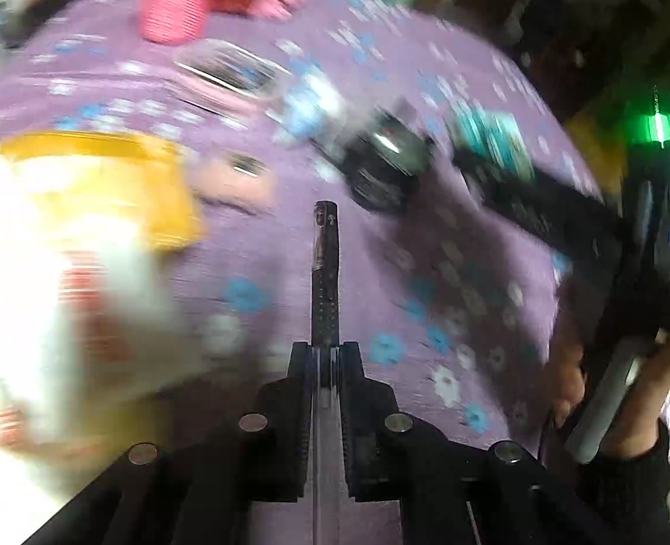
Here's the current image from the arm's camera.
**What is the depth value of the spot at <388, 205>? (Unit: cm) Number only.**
27.8

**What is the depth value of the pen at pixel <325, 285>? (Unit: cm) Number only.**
13.3

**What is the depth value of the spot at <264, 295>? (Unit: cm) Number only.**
22.1

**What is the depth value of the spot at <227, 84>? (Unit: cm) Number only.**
26.1

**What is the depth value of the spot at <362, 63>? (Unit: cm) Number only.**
40.8

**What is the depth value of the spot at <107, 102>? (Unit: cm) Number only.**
25.0

